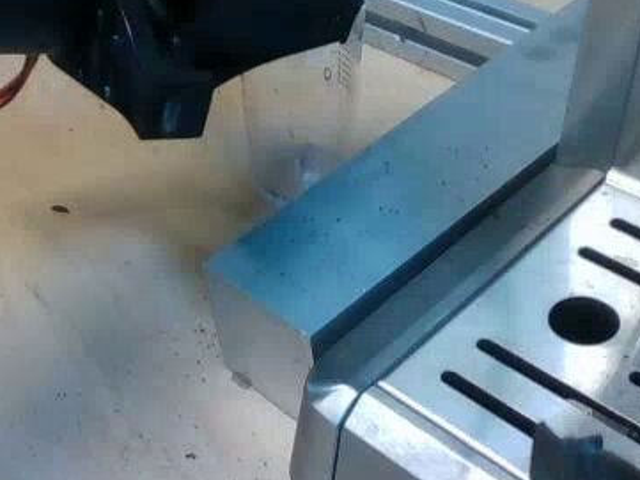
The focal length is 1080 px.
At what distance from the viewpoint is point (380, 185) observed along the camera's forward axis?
369 millimetres

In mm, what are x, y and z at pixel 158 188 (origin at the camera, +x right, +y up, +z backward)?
(-69, 22, -461)

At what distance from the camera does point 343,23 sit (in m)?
0.354

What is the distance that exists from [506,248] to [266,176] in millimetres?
131

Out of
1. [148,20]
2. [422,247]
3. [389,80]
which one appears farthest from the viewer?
[389,80]

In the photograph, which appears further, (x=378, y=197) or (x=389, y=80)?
(x=389, y=80)

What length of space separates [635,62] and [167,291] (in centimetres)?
18.6

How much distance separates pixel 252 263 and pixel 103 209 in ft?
0.428

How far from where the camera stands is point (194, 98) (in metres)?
0.303

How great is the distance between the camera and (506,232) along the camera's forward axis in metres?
0.342

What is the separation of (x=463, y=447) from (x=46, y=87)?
327 mm

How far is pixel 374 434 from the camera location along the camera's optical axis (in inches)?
11.32

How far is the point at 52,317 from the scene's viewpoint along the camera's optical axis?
0.408 m

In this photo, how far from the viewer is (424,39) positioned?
0.499 meters

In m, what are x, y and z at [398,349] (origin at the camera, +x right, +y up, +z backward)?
(0.022, -0.031, -0.308)

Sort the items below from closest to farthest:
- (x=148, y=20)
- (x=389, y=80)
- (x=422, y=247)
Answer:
1. (x=148, y=20)
2. (x=422, y=247)
3. (x=389, y=80)

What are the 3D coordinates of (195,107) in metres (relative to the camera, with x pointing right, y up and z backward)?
(-0.035, 0.037, -0.304)

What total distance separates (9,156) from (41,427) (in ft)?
0.538

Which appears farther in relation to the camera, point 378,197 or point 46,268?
point 46,268

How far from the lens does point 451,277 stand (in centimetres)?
33.1

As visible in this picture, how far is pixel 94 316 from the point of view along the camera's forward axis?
40.7cm

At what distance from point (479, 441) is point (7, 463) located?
16.8 centimetres

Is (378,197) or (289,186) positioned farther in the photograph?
(289,186)
